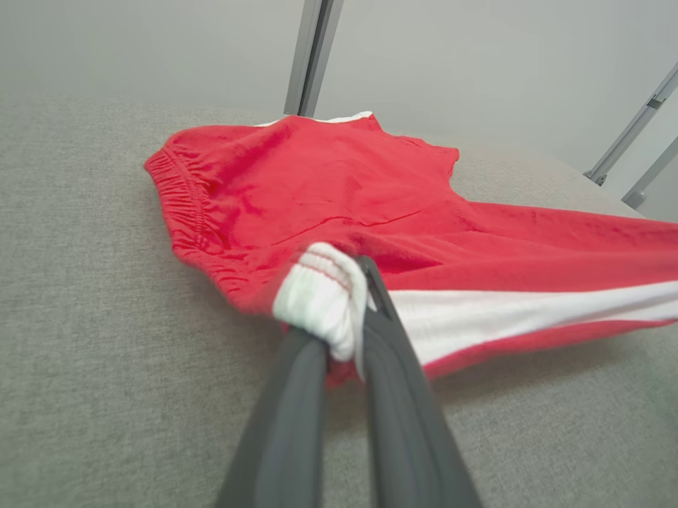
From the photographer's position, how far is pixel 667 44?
0.819 m

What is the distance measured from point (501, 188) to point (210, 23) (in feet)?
1.648

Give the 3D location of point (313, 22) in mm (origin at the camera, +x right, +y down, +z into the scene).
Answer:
(-43, -394, 575)

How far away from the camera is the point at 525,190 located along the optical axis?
0.404 m

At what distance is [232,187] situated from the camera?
8.81 inches

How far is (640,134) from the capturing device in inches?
41.26

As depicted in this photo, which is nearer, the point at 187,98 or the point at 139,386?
the point at 139,386

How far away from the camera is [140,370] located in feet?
0.465

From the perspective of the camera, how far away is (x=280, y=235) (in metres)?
0.201

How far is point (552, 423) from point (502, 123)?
0.849 meters

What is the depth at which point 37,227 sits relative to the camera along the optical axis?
0.174 metres

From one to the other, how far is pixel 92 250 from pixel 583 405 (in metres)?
0.280

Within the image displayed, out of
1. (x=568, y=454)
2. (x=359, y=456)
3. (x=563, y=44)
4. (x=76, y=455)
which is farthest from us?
(x=563, y=44)

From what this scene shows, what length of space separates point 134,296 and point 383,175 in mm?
208

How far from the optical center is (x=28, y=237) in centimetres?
16.9

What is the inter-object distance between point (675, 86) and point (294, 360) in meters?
1.440

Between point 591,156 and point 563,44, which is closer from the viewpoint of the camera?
point 563,44

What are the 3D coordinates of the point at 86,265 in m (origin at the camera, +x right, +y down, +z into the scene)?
(-0.120, 0.005, 0.166)

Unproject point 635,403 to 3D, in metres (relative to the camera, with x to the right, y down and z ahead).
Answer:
(0.187, 0.095, 0.208)

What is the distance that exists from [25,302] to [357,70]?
0.651m

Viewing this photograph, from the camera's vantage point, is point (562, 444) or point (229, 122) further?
point (229, 122)

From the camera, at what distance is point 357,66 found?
0.648m

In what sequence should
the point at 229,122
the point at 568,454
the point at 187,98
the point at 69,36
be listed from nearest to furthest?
the point at 568,454 → the point at 229,122 → the point at 69,36 → the point at 187,98
